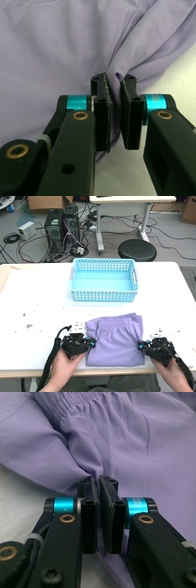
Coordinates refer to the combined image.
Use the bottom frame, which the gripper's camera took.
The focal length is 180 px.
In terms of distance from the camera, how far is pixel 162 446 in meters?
0.15

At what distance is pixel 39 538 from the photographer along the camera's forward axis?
0.211 feet

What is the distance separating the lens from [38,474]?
93 millimetres

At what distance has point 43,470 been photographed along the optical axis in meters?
0.09

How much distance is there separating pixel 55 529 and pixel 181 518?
0.09 meters

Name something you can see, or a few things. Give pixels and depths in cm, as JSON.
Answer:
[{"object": "purple fabric", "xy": [153, 465], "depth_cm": 13.1}]

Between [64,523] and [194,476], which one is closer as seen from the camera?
[64,523]

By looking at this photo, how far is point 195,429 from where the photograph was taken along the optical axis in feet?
0.59

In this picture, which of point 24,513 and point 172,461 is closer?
point 24,513

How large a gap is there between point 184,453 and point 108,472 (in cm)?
8.5

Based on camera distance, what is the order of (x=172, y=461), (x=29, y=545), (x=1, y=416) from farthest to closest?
(x=172, y=461) > (x=1, y=416) > (x=29, y=545)

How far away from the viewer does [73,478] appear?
9.6 centimetres

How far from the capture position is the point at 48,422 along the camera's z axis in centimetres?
10.5

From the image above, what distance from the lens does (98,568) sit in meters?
0.09

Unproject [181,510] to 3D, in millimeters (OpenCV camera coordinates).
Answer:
(56, 14, 127)

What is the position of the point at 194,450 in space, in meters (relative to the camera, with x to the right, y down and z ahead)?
(0.085, -0.035, 0.166)

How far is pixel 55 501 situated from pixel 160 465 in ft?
0.29

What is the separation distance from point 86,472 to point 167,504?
0.200 ft
